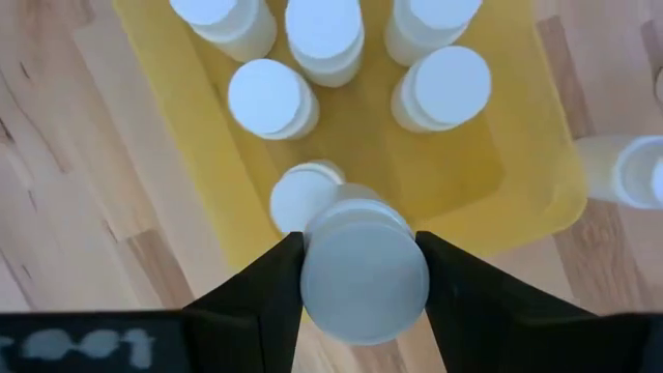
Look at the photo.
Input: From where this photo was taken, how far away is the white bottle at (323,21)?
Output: ~15.4 centimetres
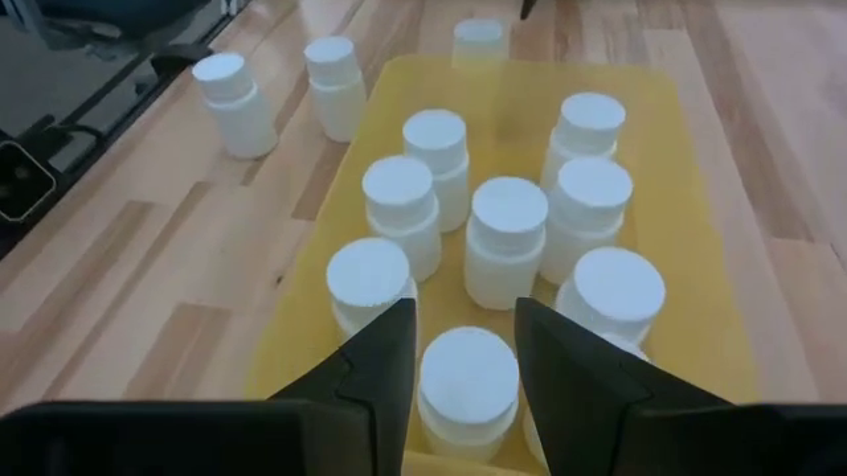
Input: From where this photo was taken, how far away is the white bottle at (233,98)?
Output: ~30.1 centimetres
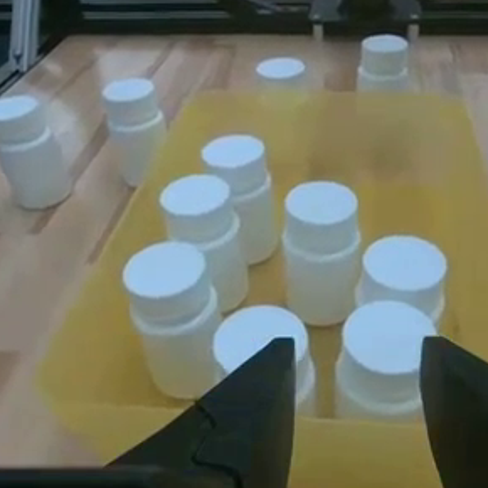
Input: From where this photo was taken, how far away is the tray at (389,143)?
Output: ~38.8 centimetres
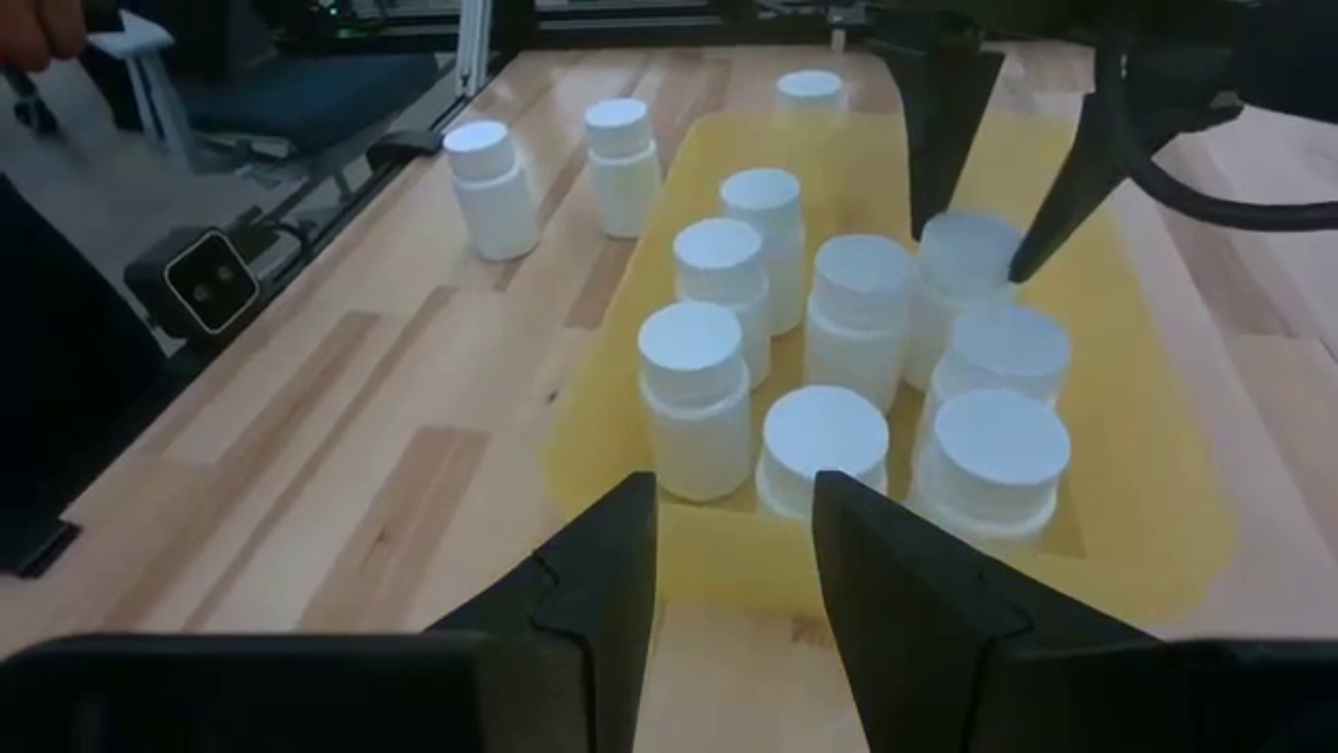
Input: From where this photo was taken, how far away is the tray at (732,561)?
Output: ~20.5 centimetres
